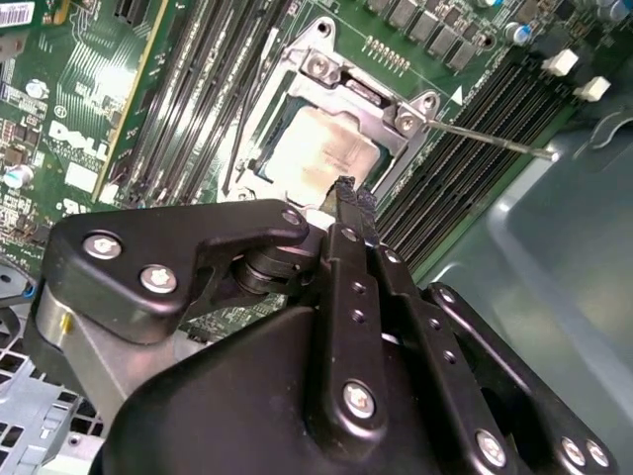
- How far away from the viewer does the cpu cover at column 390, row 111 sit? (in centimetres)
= 17.4
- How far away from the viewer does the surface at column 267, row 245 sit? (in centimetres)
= 10.5
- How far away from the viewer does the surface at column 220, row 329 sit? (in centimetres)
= 24.6
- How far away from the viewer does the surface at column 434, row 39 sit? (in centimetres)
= 15.6
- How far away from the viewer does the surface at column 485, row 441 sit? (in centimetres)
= 6.5
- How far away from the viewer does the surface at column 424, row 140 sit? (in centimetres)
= 18.3
